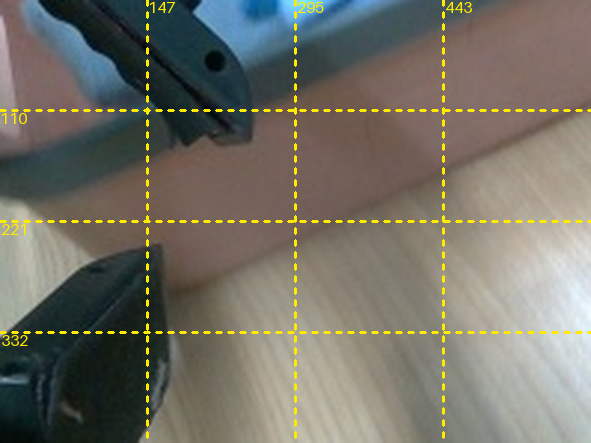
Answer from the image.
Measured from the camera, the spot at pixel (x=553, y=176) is 0.221 meters away.
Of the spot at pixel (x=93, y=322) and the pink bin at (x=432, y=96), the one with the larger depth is the pink bin at (x=432, y=96).
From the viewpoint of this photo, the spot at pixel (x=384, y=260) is 0.221 meters away.
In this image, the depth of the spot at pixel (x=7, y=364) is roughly 0.057 meters.
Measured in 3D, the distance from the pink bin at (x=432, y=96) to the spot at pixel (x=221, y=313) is 0.102 meters.
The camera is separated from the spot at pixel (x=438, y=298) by 0.208 meters.
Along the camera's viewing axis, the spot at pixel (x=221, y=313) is 0.228 meters out.
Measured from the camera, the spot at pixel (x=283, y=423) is 0.199 meters away.
